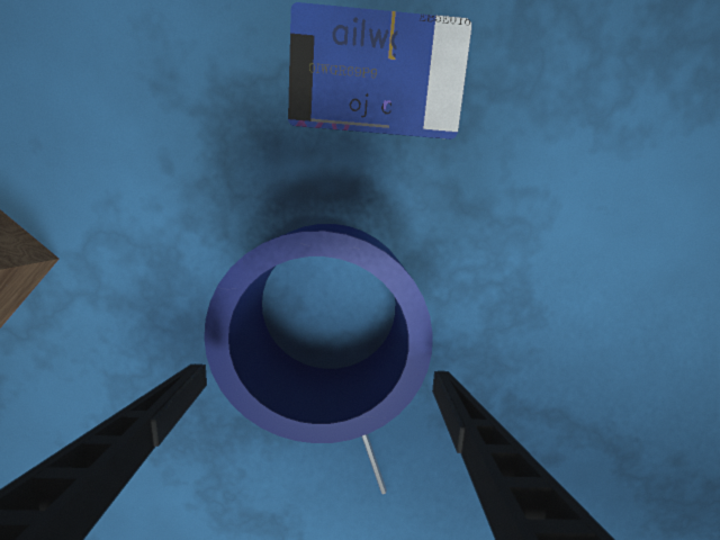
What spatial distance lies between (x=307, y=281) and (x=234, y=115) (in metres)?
0.09

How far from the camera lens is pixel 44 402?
0.19m

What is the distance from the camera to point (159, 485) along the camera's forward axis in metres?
0.20

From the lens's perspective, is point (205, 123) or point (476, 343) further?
point (476, 343)

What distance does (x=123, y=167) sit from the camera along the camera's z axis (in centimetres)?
16.1

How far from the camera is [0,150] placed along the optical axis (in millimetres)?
159

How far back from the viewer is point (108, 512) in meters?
0.21

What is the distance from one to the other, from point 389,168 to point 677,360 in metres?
0.21

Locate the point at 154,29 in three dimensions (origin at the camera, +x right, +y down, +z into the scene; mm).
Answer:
(-98, -114, 148)

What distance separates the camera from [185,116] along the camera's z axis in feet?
0.51

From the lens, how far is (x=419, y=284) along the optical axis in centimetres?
17.6

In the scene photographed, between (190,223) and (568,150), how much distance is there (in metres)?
0.20

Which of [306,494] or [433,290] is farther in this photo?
[306,494]

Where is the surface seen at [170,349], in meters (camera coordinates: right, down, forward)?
(-0.111, 0.046, 0.182)

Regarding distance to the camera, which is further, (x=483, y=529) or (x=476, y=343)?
(x=483, y=529)

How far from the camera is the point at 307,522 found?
0.687 ft

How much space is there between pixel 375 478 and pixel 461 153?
205mm
